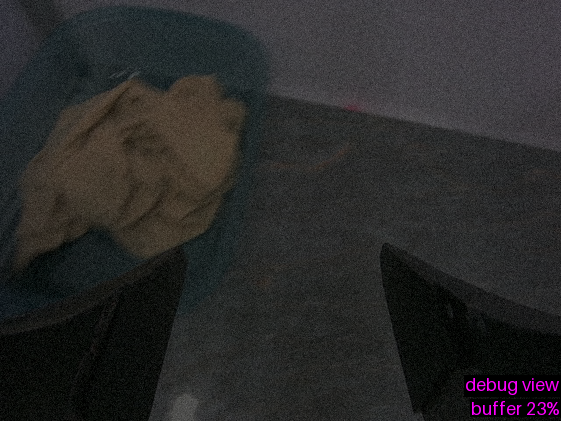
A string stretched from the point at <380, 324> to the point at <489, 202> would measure 9.0 inches.
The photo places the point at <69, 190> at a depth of 12.9 inches.
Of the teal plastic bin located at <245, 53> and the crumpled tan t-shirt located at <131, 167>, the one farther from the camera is the teal plastic bin.
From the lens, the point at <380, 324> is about 14.1 inches away.
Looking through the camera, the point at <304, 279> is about 14.6 inches away.
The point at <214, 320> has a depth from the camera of 13.5 inches.
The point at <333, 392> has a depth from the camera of 12.8 inches.
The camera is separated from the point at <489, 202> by 17.5 inches.
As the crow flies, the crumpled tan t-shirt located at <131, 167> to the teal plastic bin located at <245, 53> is 7.5 inches.
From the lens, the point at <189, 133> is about 13.9 inches away.
